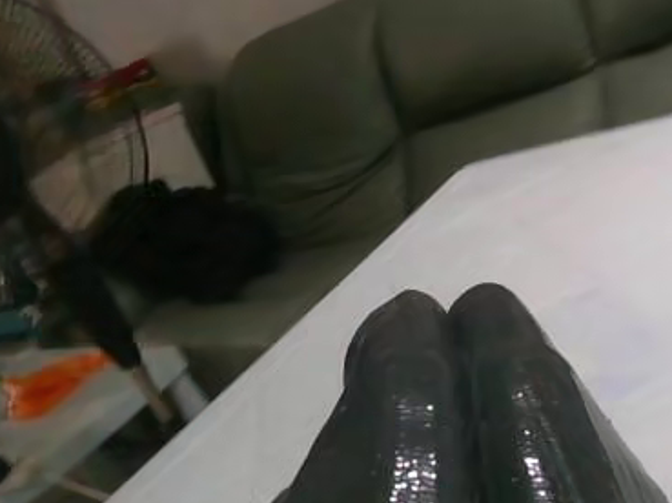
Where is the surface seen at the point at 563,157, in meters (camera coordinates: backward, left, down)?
(-0.705, -0.221, -0.091)

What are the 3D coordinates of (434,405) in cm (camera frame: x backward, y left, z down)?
(-6.7, -0.9, 1.4)

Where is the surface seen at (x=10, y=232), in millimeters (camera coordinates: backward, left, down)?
(-1014, 427, -24)

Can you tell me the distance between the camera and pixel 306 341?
21.12 inches

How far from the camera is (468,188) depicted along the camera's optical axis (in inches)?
28.75

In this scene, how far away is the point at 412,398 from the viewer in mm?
67

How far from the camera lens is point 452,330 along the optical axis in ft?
0.28

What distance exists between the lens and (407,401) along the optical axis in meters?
0.07

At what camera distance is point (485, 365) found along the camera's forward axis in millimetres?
73

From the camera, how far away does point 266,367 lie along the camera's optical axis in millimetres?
524

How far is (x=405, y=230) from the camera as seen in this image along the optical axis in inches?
27.42

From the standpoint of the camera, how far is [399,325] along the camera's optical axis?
0.08 meters
